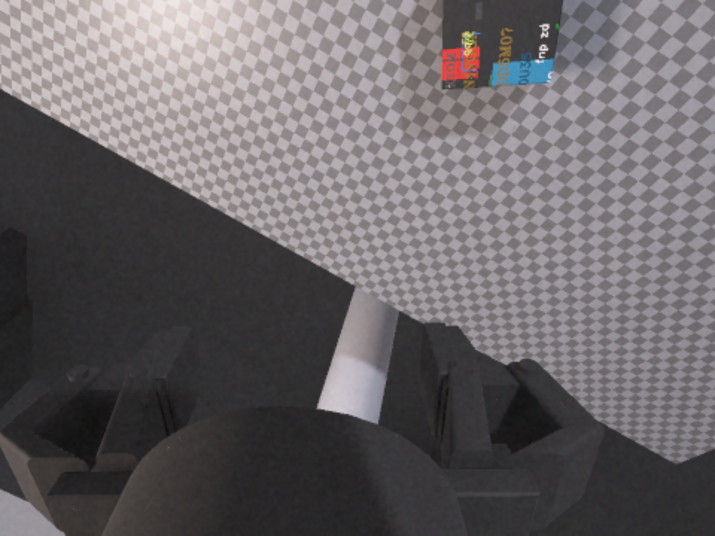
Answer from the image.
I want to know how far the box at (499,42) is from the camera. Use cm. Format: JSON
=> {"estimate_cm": 22.9}
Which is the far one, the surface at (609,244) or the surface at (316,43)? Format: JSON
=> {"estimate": "surface at (609,244)"}
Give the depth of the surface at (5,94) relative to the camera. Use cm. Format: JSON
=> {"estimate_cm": 122.6}
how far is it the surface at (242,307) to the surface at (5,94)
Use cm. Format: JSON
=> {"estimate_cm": 94.2}
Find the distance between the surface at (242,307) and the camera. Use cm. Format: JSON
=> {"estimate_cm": 155.8}
